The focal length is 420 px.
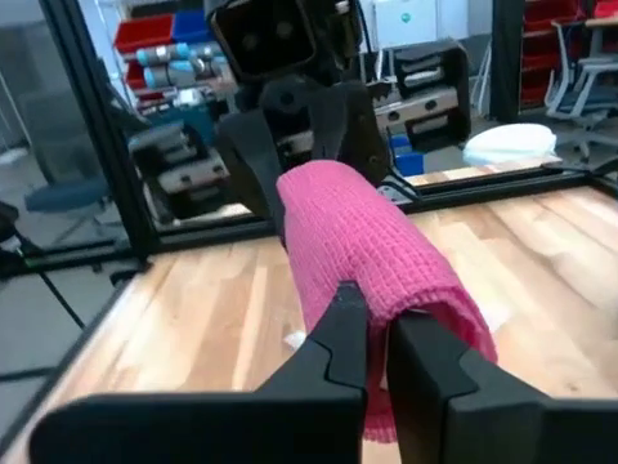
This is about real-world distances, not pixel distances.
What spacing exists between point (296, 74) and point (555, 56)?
13.733ft

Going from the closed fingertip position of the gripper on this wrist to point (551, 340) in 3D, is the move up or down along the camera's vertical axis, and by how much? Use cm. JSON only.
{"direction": "down", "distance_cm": 7.9}

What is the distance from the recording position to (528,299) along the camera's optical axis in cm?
41.7

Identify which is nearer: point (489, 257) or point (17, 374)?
point (489, 257)

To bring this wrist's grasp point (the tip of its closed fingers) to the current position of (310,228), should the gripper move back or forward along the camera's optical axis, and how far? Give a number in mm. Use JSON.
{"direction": "forward", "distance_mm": 19}

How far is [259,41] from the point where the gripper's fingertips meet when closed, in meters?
0.155

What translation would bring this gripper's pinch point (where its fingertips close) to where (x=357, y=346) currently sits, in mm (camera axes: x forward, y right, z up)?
(-35, -9, -1)

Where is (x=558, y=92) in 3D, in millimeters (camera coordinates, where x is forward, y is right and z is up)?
(3071, 1916, 1074)

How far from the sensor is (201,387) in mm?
390

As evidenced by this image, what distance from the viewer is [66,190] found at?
2704mm

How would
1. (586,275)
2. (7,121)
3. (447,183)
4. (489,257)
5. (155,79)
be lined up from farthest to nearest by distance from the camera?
(7,121) → (155,79) → (447,183) → (489,257) → (586,275)

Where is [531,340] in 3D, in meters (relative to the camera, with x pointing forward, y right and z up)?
(0.364, 0.202, -0.099)

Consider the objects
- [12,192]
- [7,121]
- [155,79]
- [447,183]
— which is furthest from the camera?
[7,121]

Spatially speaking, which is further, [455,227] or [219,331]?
[455,227]

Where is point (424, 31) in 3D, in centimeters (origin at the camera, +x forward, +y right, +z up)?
(416.3, 117.5, 203.4)

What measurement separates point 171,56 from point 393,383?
2.509 m

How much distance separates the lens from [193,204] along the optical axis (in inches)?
9.95

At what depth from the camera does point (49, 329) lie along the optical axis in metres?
2.137

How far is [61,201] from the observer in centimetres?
262.1

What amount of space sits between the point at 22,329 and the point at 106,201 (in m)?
0.912

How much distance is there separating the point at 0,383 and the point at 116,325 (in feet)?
5.756

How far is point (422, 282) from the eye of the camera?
0.090 m

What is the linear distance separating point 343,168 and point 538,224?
49.7cm

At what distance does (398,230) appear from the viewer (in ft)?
0.365

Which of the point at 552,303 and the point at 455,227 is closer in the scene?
the point at 552,303

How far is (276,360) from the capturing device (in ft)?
1.325

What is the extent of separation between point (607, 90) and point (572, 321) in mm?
3599
